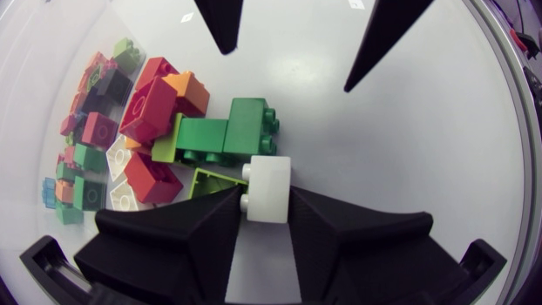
> What is the depth value of point (247, 107)? [cm] A rough figure will do.
10
> What is the depth value of the small white duplo brick near (265, 189)? [cm] A rough figure will do.
9
> What is the depth value of point (407, 134)? [cm] A rough figure will do.
11
> What is the depth value of point (423, 52)? [cm] A rough figure will do.
12
> What is the depth value of point (284, 233)? [cm] A rough figure will do.
12
> What is the depth value of point (242, 16)? [cm] A rough figure will do.
16
